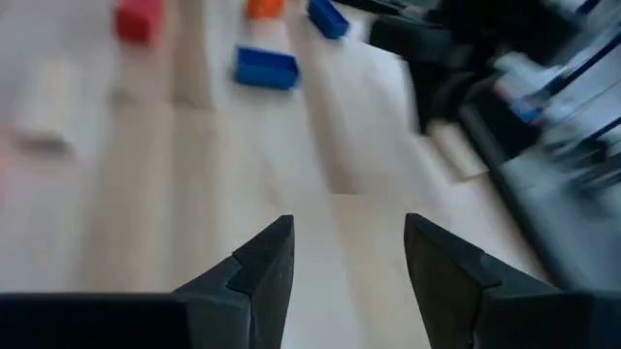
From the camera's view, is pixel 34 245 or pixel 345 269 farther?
pixel 345 269

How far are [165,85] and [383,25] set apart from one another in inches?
7.67

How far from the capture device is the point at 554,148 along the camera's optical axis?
2.793 metres

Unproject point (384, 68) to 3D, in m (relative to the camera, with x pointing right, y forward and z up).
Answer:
(0.103, 0.461, 0.159)

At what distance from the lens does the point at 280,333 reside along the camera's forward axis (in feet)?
0.285

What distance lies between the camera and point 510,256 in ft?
1.073

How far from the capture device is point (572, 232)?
7.004ft

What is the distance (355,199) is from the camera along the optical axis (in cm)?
29.1

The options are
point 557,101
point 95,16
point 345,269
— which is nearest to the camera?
point 345,269

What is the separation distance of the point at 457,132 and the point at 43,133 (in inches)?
16.99

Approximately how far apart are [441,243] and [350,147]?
255mm

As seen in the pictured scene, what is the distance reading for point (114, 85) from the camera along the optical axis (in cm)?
26.1

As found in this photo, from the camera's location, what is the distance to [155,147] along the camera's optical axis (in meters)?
0.242

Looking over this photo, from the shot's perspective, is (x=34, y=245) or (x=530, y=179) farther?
(x=530, y=179)

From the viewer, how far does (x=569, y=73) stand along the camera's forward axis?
117.95 inches

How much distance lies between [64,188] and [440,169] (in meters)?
0.352

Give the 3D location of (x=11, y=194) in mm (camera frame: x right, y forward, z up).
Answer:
(-182, 187, -11)

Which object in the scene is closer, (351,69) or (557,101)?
(351,69)

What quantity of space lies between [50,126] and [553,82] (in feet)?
13.017

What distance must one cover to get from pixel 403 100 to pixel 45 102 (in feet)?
1.236

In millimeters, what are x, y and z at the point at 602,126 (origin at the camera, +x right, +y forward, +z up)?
(2629, 2853, 457)

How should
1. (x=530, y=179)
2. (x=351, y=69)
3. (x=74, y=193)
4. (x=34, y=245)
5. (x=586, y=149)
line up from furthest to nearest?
(x=586, y=149)
(x=530, y=179)
(x=351, y=69)
(x=74, y=193)
(x=34, y=245)

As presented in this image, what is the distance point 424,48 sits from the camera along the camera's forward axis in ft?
0.711
